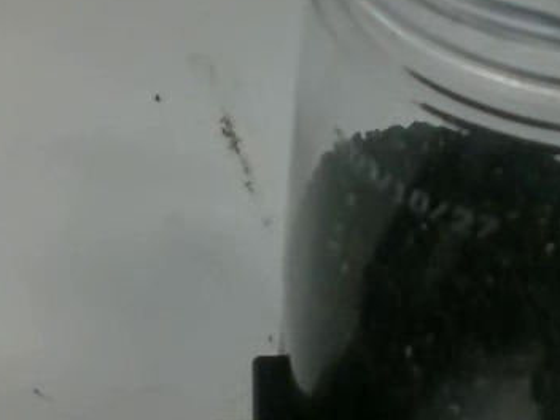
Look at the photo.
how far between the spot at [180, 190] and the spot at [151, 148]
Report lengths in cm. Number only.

2.2

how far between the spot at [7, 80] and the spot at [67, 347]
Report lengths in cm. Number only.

12.2

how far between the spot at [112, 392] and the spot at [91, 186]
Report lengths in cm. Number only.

8.0

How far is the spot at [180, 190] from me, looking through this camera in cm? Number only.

31.9

